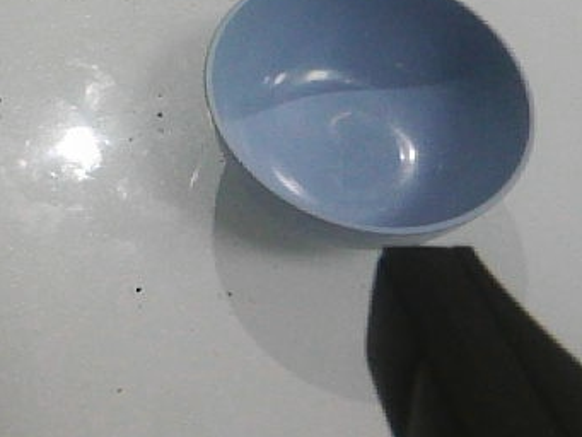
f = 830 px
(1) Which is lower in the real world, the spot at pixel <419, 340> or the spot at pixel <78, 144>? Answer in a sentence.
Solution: It's the spot at pixel <78, 144>.
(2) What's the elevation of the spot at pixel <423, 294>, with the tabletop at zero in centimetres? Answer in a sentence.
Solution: It's 24.0 cm up.
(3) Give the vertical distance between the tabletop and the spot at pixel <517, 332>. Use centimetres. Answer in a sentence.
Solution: Its height is 24.5 cm.
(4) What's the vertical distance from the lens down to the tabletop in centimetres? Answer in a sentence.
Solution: The camera is at 33.2 cm.
